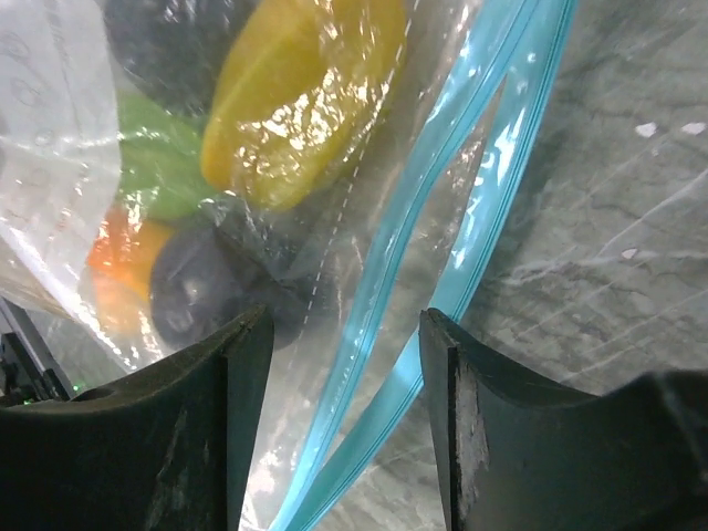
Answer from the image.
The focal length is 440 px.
**Say the depth of the point at <392, 382>.
A: 8.4 centimetres
B: 16.2 centimetres
C: 31.1 centimetres**
B

**Please give distance of the point at <84, 388> from the point at <558, 29>.
A: 42.7 centimetres
B: 24.1 centimetres
C: 75.9 centimetres**
A

**How far from the camera would you say the point at <657, 118> is?
A: 27.7 centimetres
B: 12.0 centimetres
C: 18.2 centimetres
D: 7.9 centimetres**
B

**Pick the farther one: the point at <183, 415> or the point at <84, 388>.
A: the point at <84, 388>
B: the point at <183, 415>**
A

**Tell me how far into the scene the point at <264, 298> sits, measured from the camera.
A: 18.4 centimetres
B: 61.3 centimetres
C: 33.6 centimetres**
A

**Tell which is farther away: the point at <558, 29> or the point at <517, 285>.
A: the point at <558, 29>
B: the point at <517, 285>**
B

**How distant is the point at <183, 415> from the point at <392, 382>?
A: 4.7 centimetres
B: 13.9 centimetres
C: 9.7 centimetres
D: 6.7 centimetres**
C

